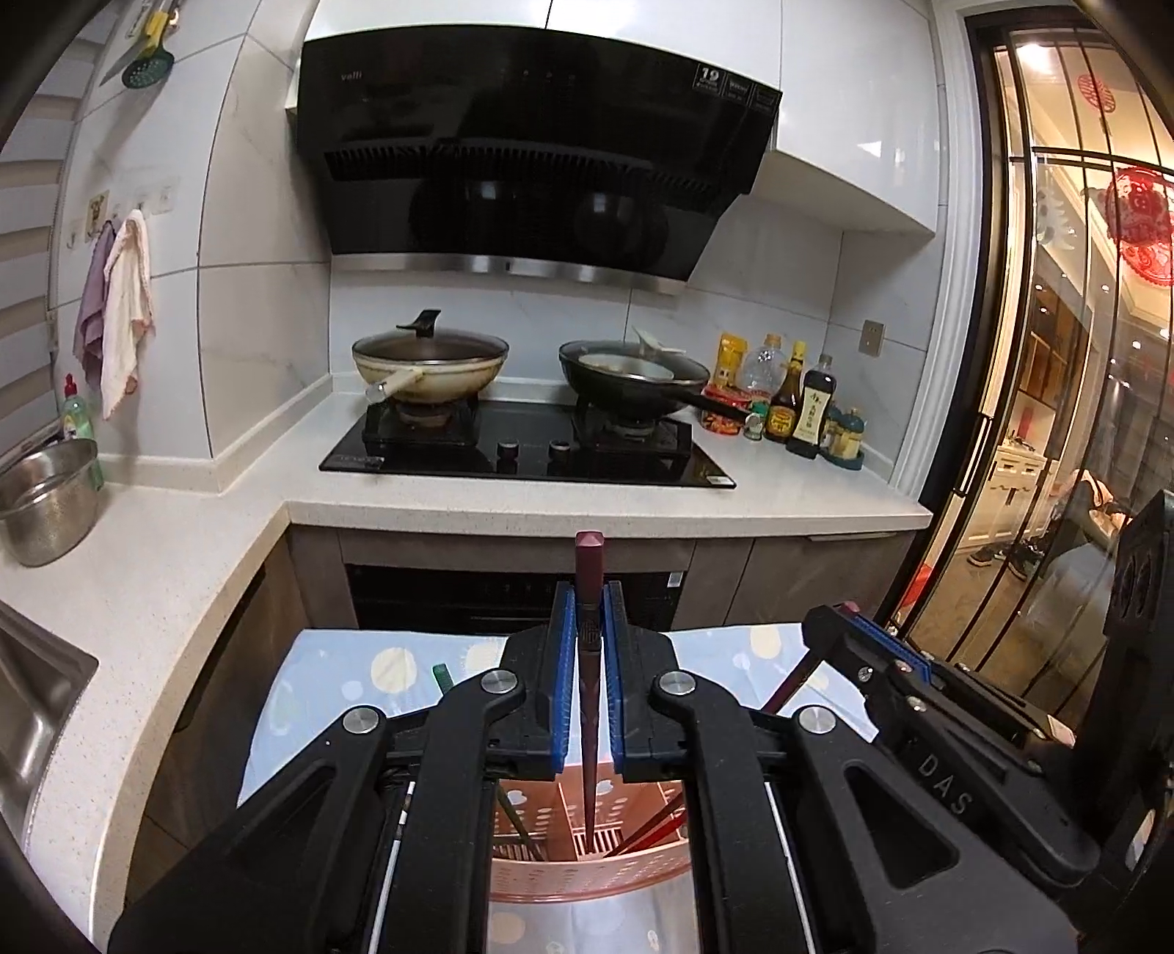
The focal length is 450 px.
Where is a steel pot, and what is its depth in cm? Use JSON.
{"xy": [430, 365], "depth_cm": 72.9}
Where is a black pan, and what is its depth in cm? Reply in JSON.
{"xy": [629, 379], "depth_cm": 81.0}
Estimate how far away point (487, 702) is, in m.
0.071
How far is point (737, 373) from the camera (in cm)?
121.4
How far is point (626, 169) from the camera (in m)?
0.724
